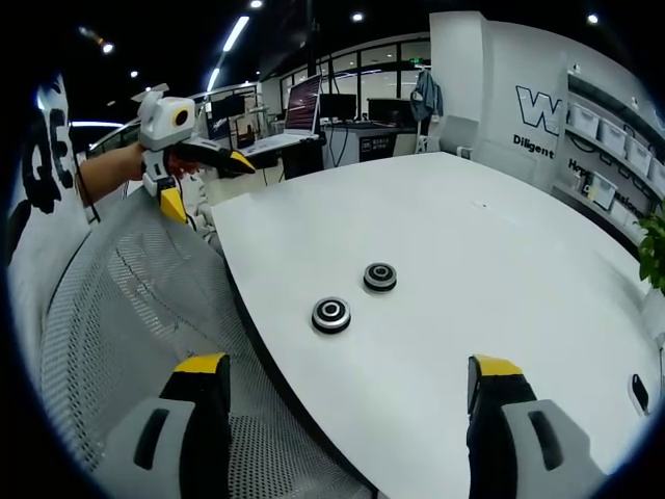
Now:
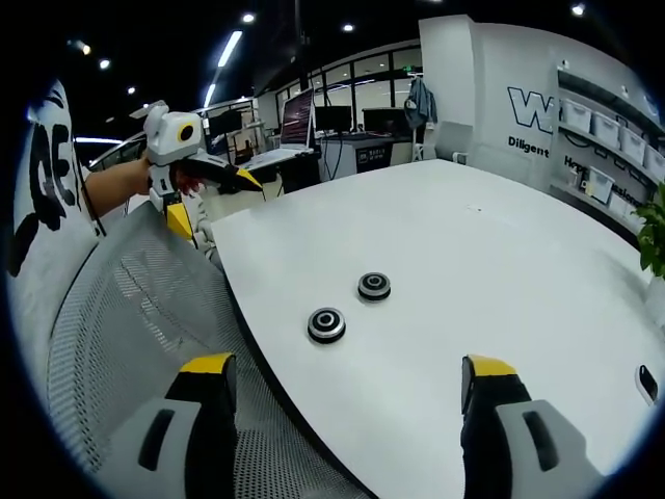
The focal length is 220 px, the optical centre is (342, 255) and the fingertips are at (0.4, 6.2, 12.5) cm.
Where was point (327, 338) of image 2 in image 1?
[331, 328]
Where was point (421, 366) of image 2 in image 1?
[426, 362]
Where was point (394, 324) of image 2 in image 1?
[399, 317]
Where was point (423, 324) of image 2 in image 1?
[428, 318]
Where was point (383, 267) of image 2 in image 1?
[389, 257]
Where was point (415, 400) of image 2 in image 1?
[419, 397]
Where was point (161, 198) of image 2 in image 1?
[155, 183]
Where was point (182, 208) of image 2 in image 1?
[176, 193]
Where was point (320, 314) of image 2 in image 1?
[325, 303]
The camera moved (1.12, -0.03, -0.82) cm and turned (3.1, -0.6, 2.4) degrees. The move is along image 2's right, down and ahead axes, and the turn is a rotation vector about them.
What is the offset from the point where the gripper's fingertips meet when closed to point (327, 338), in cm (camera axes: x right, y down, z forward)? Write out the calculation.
Match in image 1: (331, 328)
Lens distortion: small
Without the rotation = (331, 328) rotated by (-3.1, 0.6, -2.4) degrees = (336, 342)
Disparity in x = 336 − 327 = 9 px, too small to triangulate
Depth by eye ≈ 22.6 cm
Right of the camera ≈ -1.6 cm
Down from the camera ≈ 8.9 cm
From the fingertips = (right, down, depth) − fingertips = (-1.6, 8.9, 22.6) − (0.4, 6.2, 12.5) = (-2.0, 2.7, 10.1) cm
Between the fingers? no
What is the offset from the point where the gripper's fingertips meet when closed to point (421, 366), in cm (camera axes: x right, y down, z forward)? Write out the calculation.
Match in image 1: (426, 362)
Lens distortion: too large to triangulate
Depth by eye ≈ 19.8 cm
Right of the camera ≈ 8.2 cm
Down from the camera ≈ 11.6 cm
From the fingertips = (right, down, depth) − fingertips = (8.2, 11.6, 19.8) − (0.4, 6.2, 12.5) = (7.8, 5.4, 7.3) cm
Between the fingers? no
